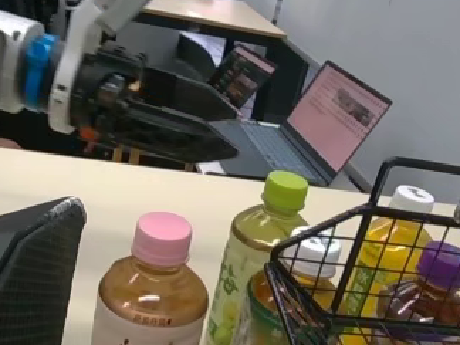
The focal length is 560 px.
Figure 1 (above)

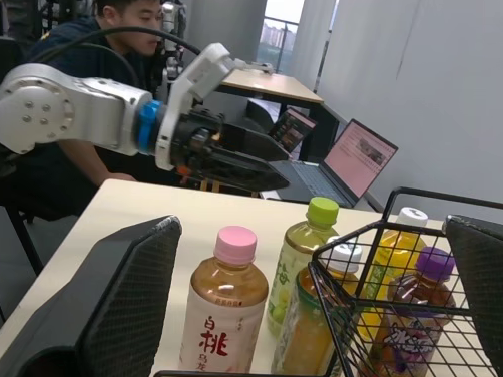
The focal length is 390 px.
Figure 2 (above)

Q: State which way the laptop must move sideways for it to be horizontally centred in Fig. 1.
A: left
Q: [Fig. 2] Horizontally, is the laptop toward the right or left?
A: right
